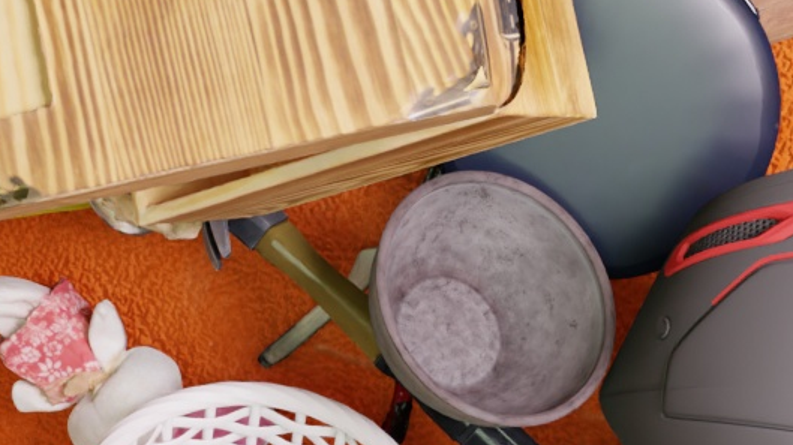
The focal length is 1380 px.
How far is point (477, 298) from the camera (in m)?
0.727
